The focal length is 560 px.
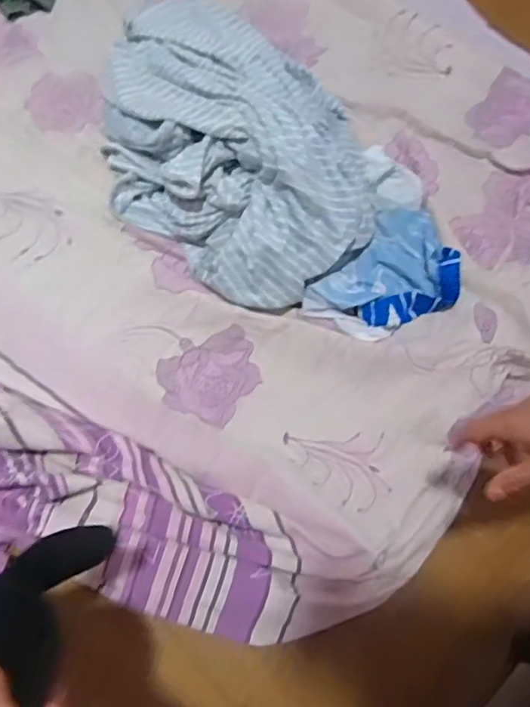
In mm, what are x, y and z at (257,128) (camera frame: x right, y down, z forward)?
(-19, -290, 777)

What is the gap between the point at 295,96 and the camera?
0.944 m

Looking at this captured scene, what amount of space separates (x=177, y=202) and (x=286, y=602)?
0.553 m

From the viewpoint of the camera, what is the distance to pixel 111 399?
28.27 inches

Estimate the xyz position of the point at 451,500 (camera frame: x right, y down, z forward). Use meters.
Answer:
(0.226, 0.189, 0.713)

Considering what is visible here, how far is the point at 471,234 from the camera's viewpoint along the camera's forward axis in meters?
0.950

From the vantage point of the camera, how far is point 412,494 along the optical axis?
2.320 ft

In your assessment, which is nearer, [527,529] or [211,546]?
[211,546]

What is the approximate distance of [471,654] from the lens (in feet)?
2.381

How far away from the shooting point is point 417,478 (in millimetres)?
724

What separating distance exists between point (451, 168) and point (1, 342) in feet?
2.542

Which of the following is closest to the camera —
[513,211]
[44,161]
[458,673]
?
[458,673]

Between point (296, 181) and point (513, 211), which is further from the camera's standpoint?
point (513, 211)

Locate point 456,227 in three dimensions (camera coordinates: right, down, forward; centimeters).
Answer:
(29.1, -18.8, 95.0)

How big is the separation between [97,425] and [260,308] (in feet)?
0.913

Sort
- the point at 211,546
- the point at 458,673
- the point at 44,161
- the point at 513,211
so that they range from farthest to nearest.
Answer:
the point at 513,211, the point at 44,161, the point at 458,673, the point at 211,546

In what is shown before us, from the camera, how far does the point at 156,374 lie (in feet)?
2.514

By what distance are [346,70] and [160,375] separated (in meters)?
0.678

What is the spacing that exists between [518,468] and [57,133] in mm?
838

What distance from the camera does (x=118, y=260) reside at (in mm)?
812

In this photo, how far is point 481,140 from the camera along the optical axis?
1.036m

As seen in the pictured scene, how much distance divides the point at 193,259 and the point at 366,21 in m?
0.609
